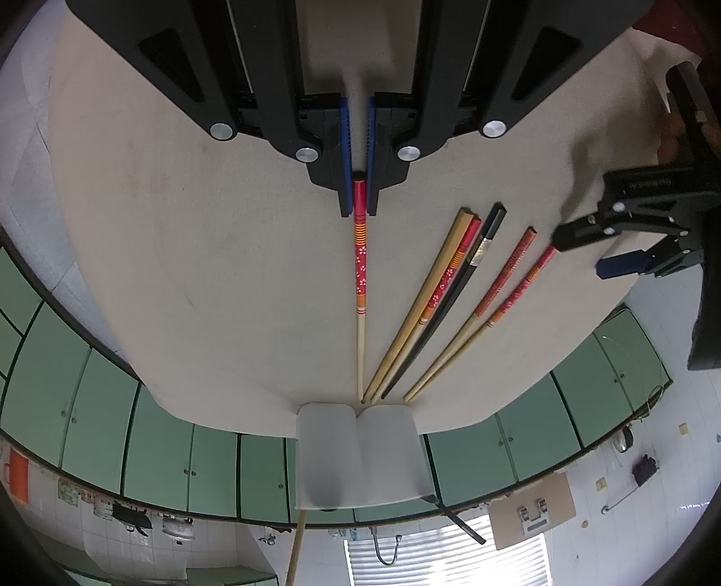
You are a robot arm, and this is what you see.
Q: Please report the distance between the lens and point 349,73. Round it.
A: 0.08 m
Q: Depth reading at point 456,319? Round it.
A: 0.20 m
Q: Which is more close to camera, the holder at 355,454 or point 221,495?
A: the holder at 355,454
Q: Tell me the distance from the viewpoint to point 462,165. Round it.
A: 0.12 m
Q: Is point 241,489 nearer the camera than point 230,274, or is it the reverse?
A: point 230,274
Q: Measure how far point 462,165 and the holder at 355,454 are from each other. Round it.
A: 0.28 m
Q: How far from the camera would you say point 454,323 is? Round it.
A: 0.21 m
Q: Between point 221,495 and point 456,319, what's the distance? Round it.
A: 2.02 m
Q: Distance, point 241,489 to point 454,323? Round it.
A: 2.11 m
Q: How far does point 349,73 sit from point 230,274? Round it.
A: 0.12 m
